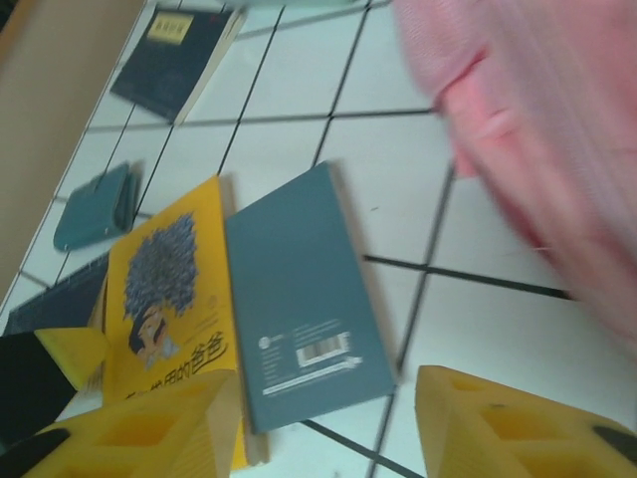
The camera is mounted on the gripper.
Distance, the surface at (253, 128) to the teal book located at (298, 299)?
17.0 cm
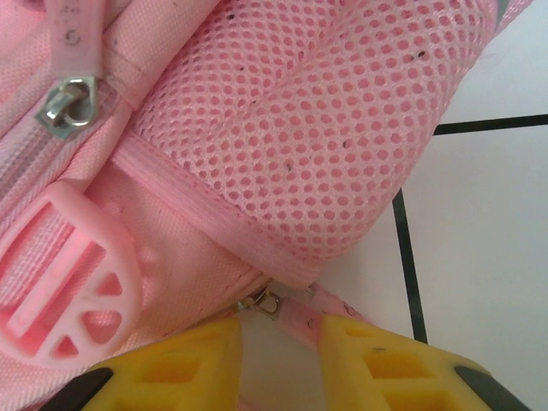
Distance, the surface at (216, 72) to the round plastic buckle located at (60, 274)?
5.7 cm
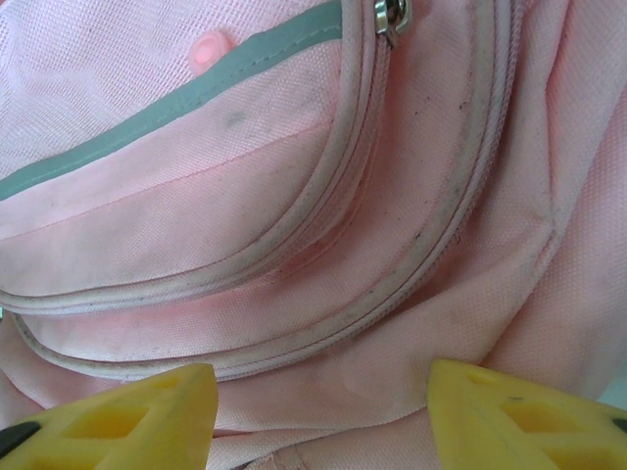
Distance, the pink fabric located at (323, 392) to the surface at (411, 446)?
2.5 cm
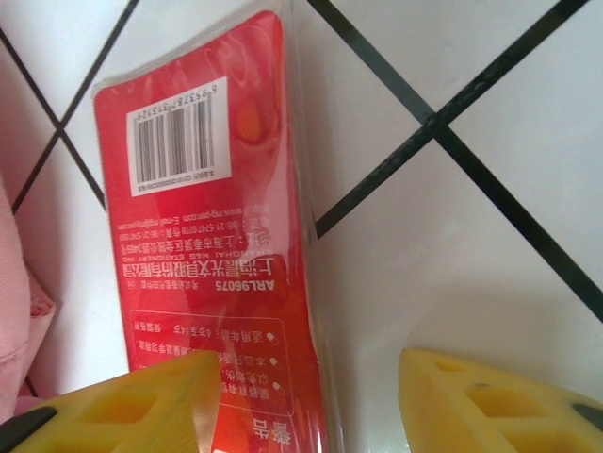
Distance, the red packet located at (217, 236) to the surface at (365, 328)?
4.6 cm
